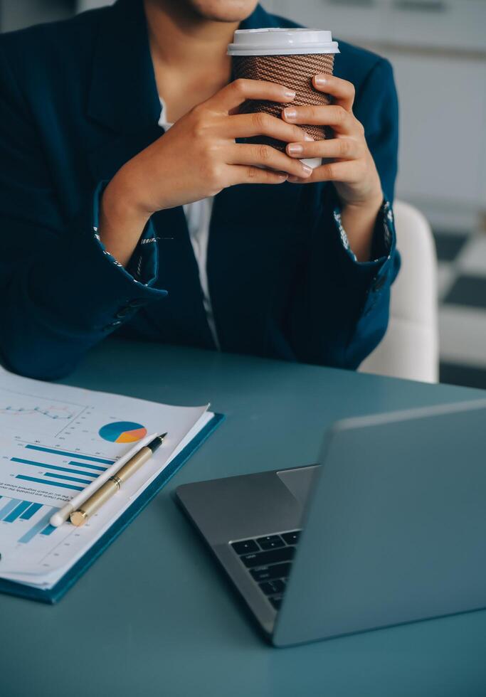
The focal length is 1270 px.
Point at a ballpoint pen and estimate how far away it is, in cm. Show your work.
Pixel: (97, 483)
Edges: (50, 524), (156, 433)
Size in the image = √((156 - 50)² + (524 - 433)²) = 140 px
Physical size ≈ 11.2 cm
Depth = focal length × physical size / size in the image = 1270 × 11.2 / 140 = 101.6 cm
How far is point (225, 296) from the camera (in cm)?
148.5
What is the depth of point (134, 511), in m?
1.038
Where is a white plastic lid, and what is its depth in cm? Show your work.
Pixel: (282, 41)
Edges: (228, 47), (336, 41)
Size in the image = √((336 - 228)² + (47 - 41)²) = 108 px
Physical size ≈ 9.1 cm
Depth = focal length × physical size / size in the image = 1270 × 9.1 / 108 = 107.0 cm
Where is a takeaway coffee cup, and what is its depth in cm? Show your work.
Pixel: (284, 69)
Edges: (269, 29), (319, 163)
Size in the image = √((319 - 269)² + (163 - 29)²) = 143 px
Physical size ≈ 12.2 cm
Depth = focal length × physical size / size in the image = 1270 × 12.2 / 143 = 108.3 cm
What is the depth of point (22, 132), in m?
1.449
